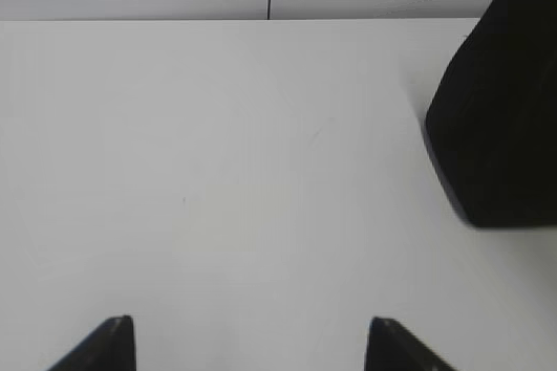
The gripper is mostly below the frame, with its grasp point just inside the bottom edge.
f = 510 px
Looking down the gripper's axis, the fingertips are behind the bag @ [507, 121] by 299 millimetres.
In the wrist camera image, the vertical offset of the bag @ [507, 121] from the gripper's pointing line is 5 millimetres up.
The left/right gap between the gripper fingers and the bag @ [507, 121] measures 199 millimetres to the right.
